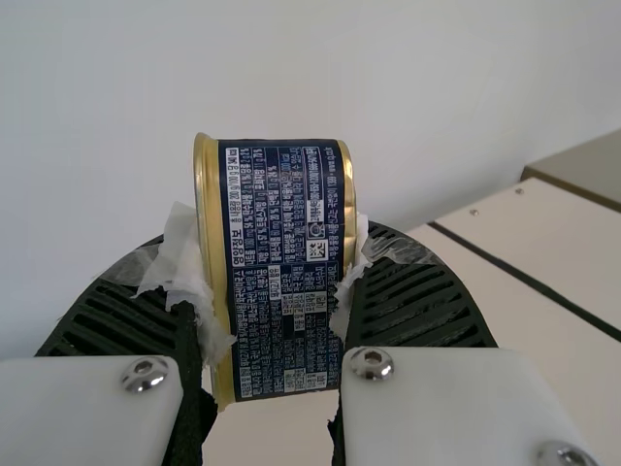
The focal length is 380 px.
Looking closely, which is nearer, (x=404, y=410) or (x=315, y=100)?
(x=404, y=410)

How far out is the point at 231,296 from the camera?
106 millimetres

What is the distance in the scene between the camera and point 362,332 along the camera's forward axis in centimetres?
8.4

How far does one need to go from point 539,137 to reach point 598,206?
0.512 ft

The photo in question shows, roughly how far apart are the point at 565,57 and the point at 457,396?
0.724 meters

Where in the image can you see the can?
(286, 266)

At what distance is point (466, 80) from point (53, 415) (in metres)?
0.553

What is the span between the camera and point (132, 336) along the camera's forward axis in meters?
0.082

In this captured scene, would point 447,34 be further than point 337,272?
Yes

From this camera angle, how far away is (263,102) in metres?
0.364

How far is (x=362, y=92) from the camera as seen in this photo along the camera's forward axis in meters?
0.421

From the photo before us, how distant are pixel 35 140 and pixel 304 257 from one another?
274mm

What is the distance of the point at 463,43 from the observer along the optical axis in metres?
0.458

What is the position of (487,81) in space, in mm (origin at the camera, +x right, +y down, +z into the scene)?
(247, -203, 523)

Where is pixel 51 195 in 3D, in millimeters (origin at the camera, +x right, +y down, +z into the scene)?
(-208, -25, 301)

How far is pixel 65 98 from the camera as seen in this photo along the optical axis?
276 mm

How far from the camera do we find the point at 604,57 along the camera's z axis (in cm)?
67.3

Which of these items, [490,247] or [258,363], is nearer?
[258,363]
